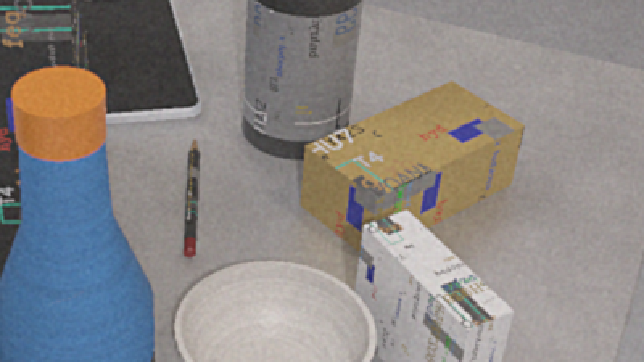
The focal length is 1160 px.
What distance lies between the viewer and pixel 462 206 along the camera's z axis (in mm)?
709

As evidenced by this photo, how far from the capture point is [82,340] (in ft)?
1.318

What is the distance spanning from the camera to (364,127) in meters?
0.692

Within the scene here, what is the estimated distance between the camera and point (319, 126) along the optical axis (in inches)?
28.60

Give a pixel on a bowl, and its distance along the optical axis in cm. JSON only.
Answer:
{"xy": [274, 340], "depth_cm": 60.6}

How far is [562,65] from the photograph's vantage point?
0.853 metres

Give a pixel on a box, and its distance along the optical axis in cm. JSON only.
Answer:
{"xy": [411, 163], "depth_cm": 66.8}

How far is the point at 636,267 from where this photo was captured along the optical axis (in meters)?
0.683

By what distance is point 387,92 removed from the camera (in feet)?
2.653

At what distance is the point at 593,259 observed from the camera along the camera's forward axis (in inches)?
26.97
